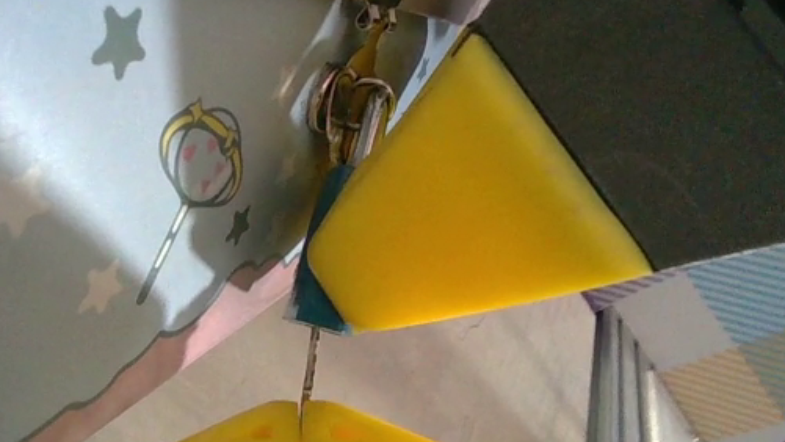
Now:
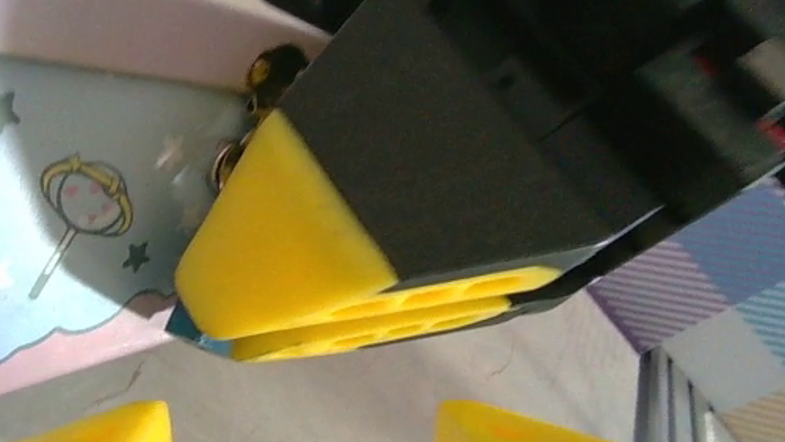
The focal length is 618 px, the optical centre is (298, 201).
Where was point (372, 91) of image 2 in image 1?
moved
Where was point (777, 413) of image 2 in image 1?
[712, 372]
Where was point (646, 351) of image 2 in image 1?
[599, 310]
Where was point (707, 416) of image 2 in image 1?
[649, 374]
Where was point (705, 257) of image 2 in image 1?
hidden
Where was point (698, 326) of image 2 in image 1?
[650, 289]
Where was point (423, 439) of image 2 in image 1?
[407, 394]
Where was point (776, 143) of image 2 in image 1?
out of view
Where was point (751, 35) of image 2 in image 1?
out of view
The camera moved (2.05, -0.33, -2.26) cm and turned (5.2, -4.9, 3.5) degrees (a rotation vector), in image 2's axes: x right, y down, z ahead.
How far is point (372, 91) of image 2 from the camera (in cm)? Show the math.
Match in image 1: it moved, so can't triangulate
Depth by eye ≈ 10.1 cm
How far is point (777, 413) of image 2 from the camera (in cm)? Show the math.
Match in image 1: (712, 372)
Lens distortion: small
With the camera's turn undone = (712, 372) rotated by (-5.2, 4.9, -3.5) degrees = (820, 418)
Disparity in x = 820 - 777 = 43 px
Pixels from centre = 820 - 298 = 522 px
Depth = (focal length · move right - pixels from centre · move ahead) / disparity = (618 · 2.05 - 522 · (-2.26)) / 43 = (1266.9 - (-1179.72)) / 43 = 2446.62 / 43 = 56.9 cm
